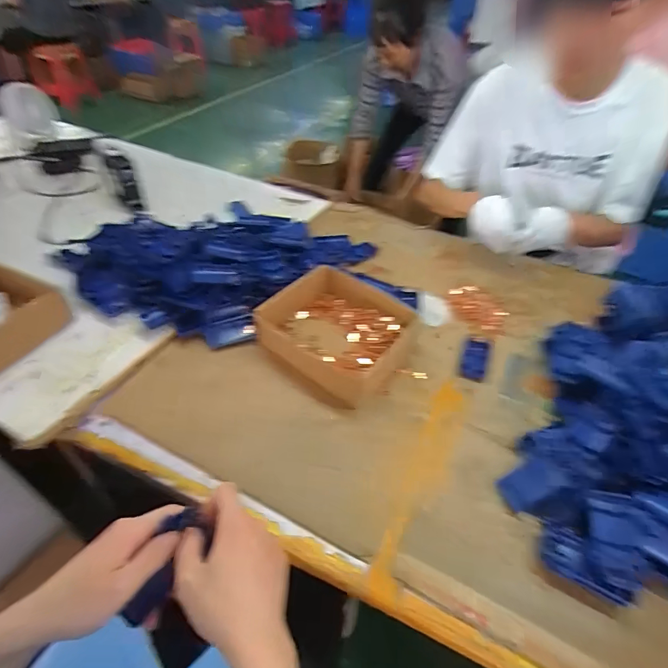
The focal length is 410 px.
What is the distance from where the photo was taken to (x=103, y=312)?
69.0 centimetres

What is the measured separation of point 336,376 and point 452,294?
1.065 ft

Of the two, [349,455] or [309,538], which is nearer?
[309,538]

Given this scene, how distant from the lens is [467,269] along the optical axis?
89.2 cm

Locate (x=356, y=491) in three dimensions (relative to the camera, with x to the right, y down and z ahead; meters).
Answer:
(0.029, 0.203, 0.525)

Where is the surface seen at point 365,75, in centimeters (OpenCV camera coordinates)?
(12.0, -97.8, 153.4)

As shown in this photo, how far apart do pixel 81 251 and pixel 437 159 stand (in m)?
0.831

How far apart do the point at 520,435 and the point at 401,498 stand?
0.200m

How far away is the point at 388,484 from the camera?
53.2 cm

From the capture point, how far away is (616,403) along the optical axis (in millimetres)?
541

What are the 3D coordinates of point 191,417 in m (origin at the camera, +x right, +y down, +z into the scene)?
(-0.208, 0.121, 0.591)

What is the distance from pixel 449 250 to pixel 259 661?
0.826 meters

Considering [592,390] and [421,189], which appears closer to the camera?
[592,390]

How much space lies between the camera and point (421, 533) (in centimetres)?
48.9

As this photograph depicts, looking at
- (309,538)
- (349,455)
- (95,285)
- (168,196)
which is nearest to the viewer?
(309,538)

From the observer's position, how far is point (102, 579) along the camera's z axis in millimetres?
319

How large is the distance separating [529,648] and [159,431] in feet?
1.665

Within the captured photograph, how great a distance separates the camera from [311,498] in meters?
0.516

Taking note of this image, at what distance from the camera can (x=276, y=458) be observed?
1.801ft

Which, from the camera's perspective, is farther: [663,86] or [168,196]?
[168,196]

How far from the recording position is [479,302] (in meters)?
0.767

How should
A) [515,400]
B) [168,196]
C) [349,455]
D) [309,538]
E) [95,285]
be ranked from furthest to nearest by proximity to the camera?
[168,196], [95,285], [515,400], [349,455], [309,538]

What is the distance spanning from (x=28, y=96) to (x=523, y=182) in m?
1.329
